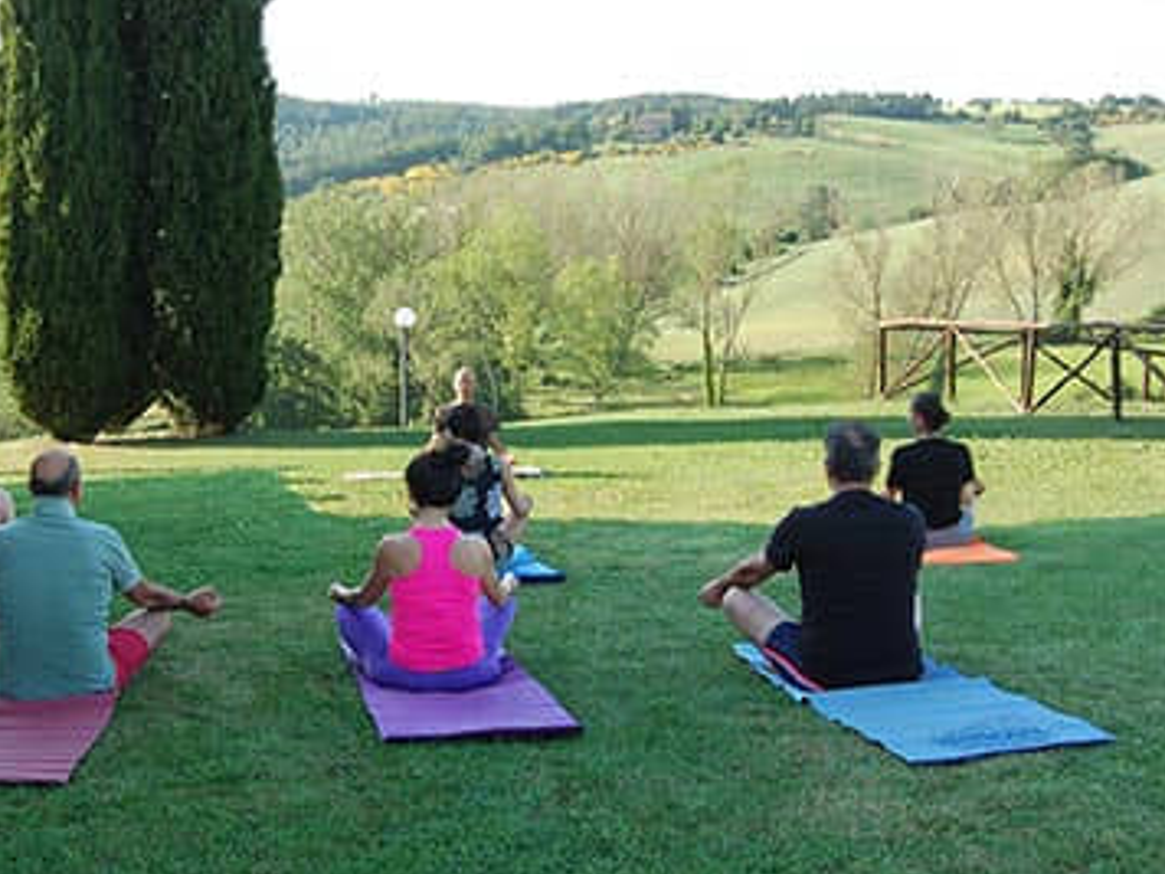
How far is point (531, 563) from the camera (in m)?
8.207
